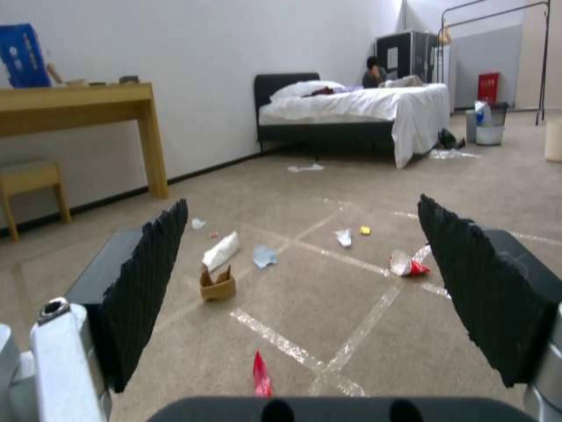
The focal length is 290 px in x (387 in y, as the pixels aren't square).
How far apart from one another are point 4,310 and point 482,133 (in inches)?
154.49

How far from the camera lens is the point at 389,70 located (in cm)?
571.2

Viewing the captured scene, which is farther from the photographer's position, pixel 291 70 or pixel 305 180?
pixel 291 70

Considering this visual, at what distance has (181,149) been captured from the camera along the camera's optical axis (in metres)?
3.07

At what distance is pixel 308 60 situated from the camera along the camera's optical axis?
14.598 feet

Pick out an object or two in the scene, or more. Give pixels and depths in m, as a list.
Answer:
- red wrapper (261, 375): 0.772 m
- torn cardboard box (218, 285): 1.130 m

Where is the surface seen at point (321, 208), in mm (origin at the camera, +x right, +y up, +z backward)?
(267, 8, -1914)

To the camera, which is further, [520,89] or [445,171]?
[520,89]

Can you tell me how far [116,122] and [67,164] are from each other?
1.554 ft

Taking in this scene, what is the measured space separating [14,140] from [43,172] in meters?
0.32

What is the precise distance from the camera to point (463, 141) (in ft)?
10.22

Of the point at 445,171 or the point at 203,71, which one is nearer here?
the point at 445,171

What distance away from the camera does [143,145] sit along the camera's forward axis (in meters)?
2.67

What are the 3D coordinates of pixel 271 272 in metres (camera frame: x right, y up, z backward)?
(-0.048, -0.209, -1.285)

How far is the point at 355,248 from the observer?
4.549 feet

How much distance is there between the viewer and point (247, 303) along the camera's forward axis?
3.613 feet

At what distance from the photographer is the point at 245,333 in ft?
3.16

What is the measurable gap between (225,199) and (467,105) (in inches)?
232.45
